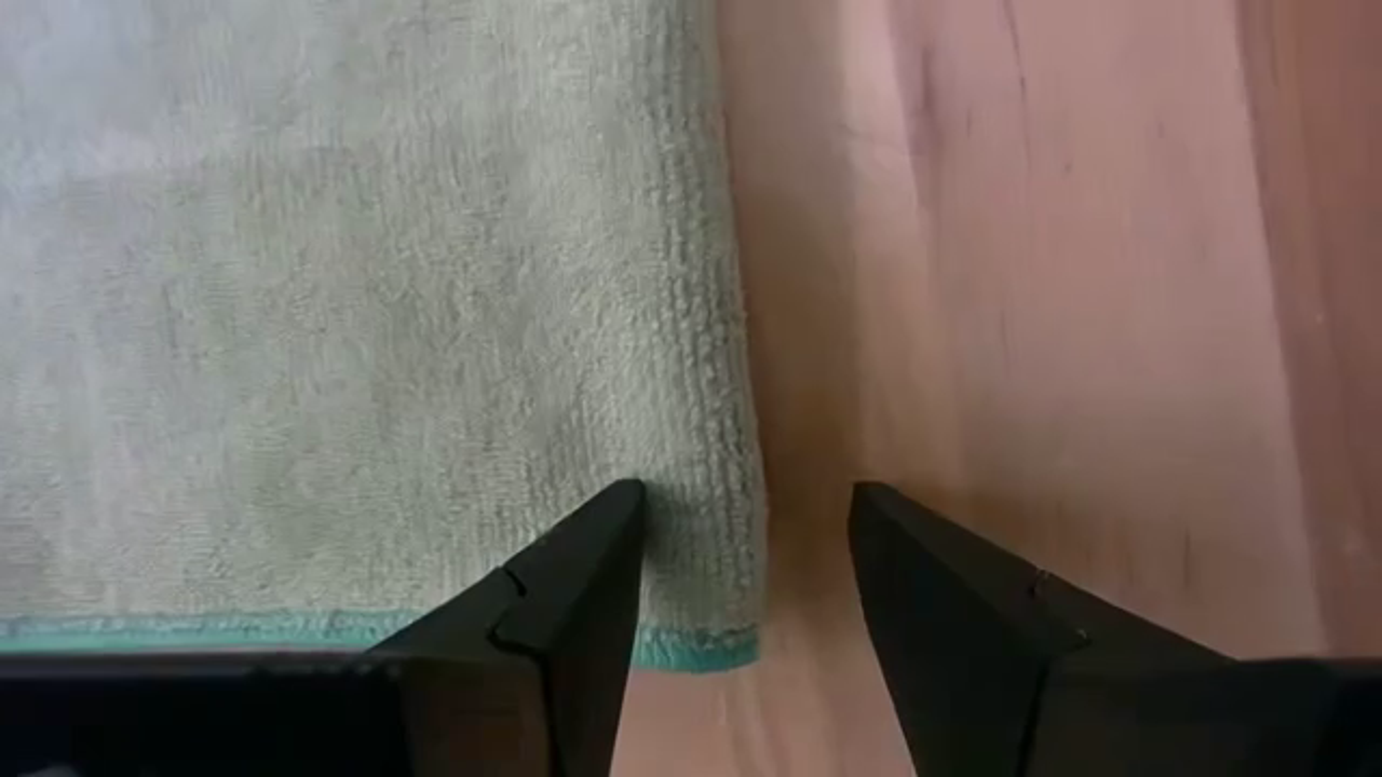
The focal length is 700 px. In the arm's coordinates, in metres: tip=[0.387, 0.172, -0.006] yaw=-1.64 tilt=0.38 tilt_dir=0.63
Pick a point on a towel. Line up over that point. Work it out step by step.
Towel: at (372, 314)
Where the gripper would land: (760, 516)
Gap right in the picture ≈ -0.066 m
Gap up in the picture ≈ 0.032 m
Picture right, in the arm's axes = (cos(yaw), sin(yaw)) = (cos(-1.64), sin(-1.64)) = (-0.069, -0.998)
Picture up, in the arm's axes = (-sin(yaw), cos(yaw)) = (0.998, -0.069)
Move = gap right * picture right + gap up * picture up = -0.066 * (-0.069, -0.998) + 0.032 * (0.998, -0.069) = (0.036, 0.064) m
Target = tip + move = (0.387, 0.172) + (0.036, 0.064) = (0.423, 0.236) m
Length of the move = sqrt(0.036^2 + 0.064^2) = 0.073 m
Lined up before the move (within 0.02 m)? 0.073 >= 0.02, so no
